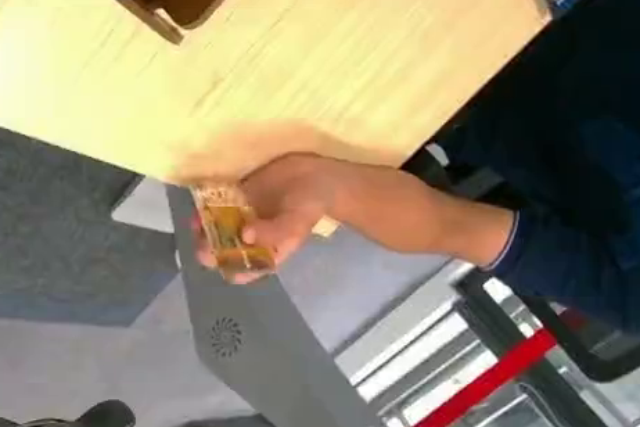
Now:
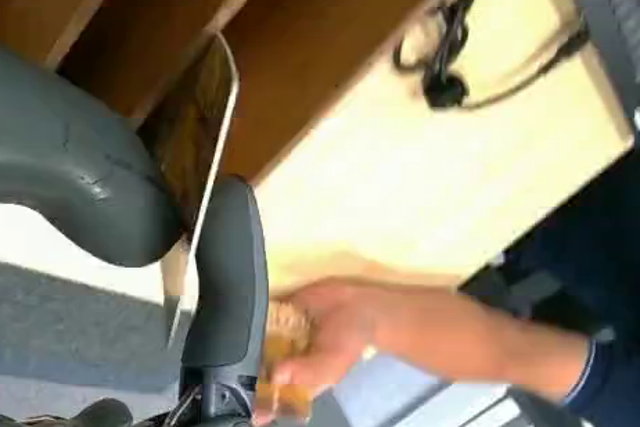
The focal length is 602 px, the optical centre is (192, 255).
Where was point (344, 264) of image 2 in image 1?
[301, 136]
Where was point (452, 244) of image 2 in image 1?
[396, 118]
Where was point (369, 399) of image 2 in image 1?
[331, 322]
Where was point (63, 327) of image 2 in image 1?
[28, 264]
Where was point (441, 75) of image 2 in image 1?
out of view
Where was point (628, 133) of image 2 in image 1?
[545, 6]
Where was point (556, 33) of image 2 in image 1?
out of view
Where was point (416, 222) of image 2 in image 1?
[363, 94]
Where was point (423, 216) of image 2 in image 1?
[369, 89]
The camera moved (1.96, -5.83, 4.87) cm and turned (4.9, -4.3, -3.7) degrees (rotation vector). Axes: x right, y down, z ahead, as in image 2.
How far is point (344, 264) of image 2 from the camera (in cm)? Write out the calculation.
Same point in image 1: (301, 136)
Lens distortion: small
Corrected for the turn = (301, 136) rotated by (-4.9, 4.3, 3.7) degrees = (353, 196)
Disparity in y = 196 - 264 = -68 px
Pixels from centre = 196 - 255 = -59 px
Depth = (focal length * move down - pixels from centre * move ahead) / disparity = (602 * (-5.83) - (-59) * 4.87) / (-68) = (-3509.66 - (-287.33)) / (-68) = -3222.33 / (-68) = 47.4 cm
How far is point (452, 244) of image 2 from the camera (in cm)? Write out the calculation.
Same point in image 1: (396, 118)
Lens distortion: small
Corrected for the turn = (396, 118) rotated by (-4.9, 4.3, 3.7) degrees = (451, 183)
Disparity in y = 183 - 244 = -61 px
Pixels from centre = 183 - 255 = -72 px
Depth = (focal length * move down - pixels from centre * move ahead) / disparity = (602 * (-5.83) - (-72) * 4.87) / (-61) = (-3509.66 - (-350.64)) / (-61) = -3159.02 / (-61) = 51.8 cm
